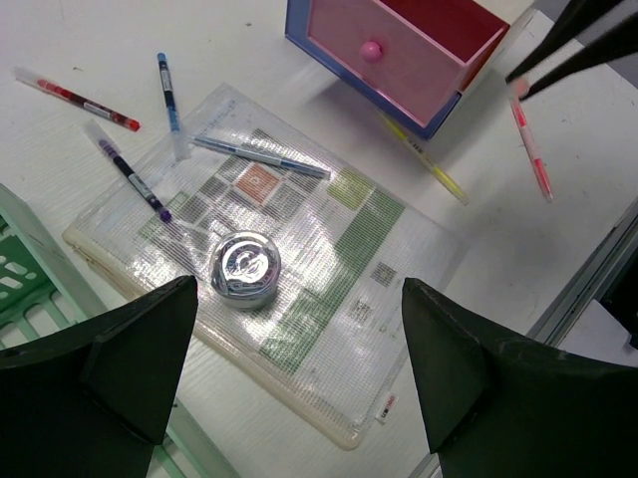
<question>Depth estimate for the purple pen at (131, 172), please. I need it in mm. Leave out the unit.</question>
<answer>382</answer>
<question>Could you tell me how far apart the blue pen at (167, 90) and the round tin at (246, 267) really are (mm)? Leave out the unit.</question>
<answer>234</answer>
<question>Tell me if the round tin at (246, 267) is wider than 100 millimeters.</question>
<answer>No</answer>
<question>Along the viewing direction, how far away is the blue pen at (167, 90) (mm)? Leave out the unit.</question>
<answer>422</answer>
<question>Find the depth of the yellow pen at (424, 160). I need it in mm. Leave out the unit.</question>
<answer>445</answer>
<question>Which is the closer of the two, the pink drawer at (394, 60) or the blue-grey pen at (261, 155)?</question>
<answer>pink drawer</answer>
